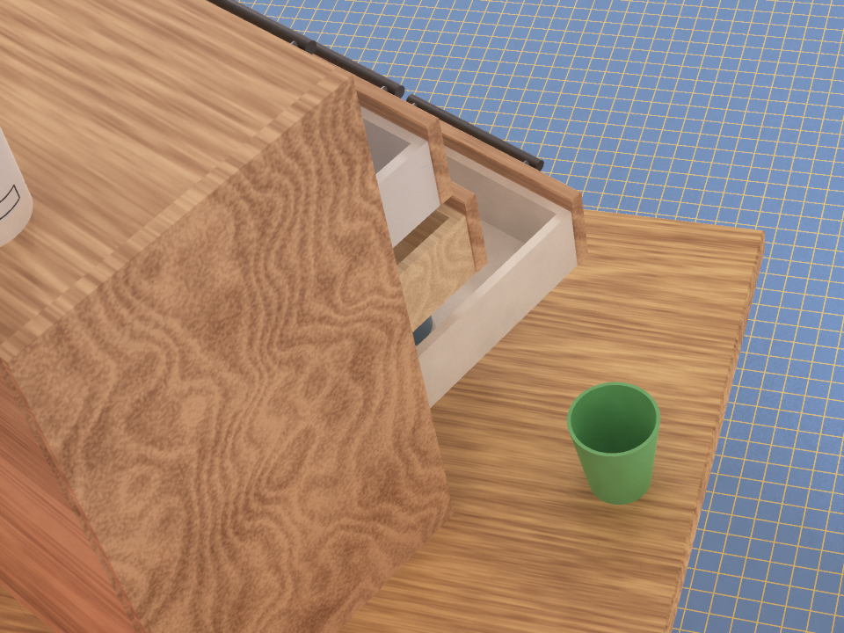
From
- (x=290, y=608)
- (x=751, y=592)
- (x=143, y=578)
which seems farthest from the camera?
(x=751, y=592)

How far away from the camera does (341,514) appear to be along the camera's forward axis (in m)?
1.267

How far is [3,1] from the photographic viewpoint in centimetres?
114.7

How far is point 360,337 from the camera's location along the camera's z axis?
1.181 m

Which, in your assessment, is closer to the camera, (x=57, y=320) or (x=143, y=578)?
(x=57, y=320)

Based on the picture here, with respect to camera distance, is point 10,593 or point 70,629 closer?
point 70,629

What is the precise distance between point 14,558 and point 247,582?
19.4cm

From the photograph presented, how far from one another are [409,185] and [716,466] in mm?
1184

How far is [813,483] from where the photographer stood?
2224 mm

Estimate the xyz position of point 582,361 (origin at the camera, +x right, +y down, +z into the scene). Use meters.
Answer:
(0.136, 0.038, 1.478)

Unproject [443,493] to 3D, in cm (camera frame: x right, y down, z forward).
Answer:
(1.7, 13.9, 136.8)

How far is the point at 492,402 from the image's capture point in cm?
146.4

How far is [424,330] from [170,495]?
33.2 centimetres

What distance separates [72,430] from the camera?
1.001 metres

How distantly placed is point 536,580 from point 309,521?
0.207 metres

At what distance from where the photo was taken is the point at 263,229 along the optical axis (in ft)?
3.445

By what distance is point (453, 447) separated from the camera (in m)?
1.439
